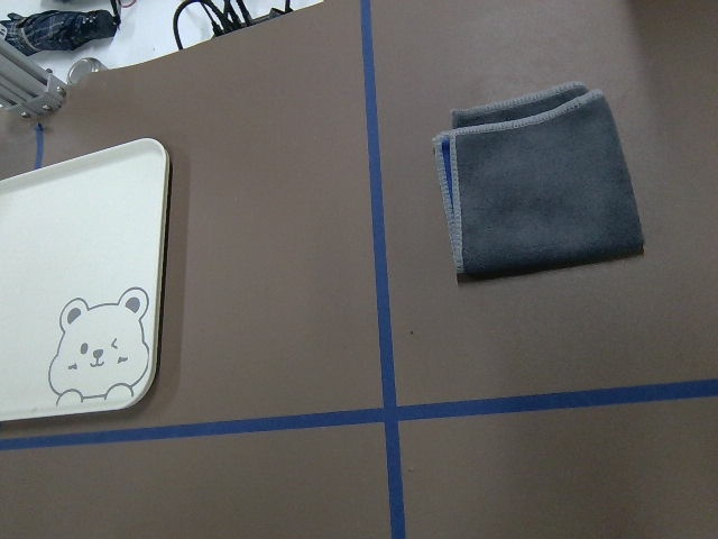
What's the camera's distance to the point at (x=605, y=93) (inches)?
Approximately 15.3 inches.
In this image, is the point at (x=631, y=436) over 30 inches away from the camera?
no
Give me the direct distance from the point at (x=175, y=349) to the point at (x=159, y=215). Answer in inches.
Somewhere around 5.2 inches.
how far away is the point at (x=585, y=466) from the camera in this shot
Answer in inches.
Its depth is about 12.7 inches.
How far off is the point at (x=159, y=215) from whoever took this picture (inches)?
Roughly 19.3 inches from the viewpoint.
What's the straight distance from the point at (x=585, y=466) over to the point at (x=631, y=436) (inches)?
I get 1.3 inches.
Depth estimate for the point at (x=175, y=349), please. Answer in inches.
Roughly 17.7 inches from the viewpoint.
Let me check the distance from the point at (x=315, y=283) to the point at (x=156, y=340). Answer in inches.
About 6.0 inches apart.
